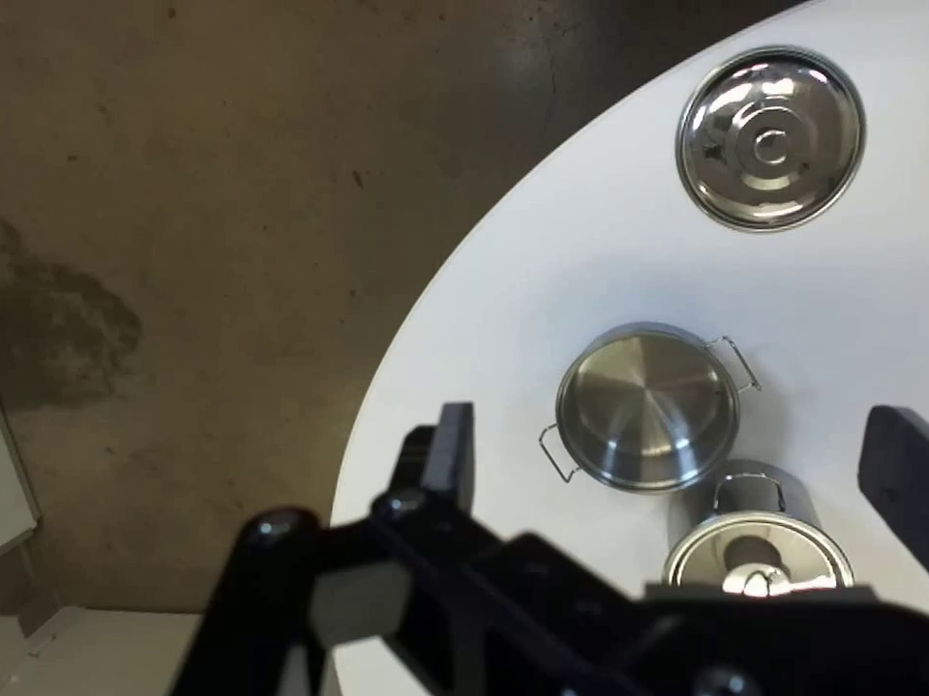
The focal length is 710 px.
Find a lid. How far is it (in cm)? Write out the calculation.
Pixel: (769, 131)
Edges: (678, 139), (862, 139)
Span in pixels = 862 − 678 = 184 px
Real span ≈ 9.0 cm
Depth = focal length × real span ÷ span in pixels = 710 × 9.0 ÷ 184 = 34.7 cm
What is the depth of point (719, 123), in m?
0.367
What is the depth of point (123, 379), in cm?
142.5
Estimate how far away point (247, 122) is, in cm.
118.6
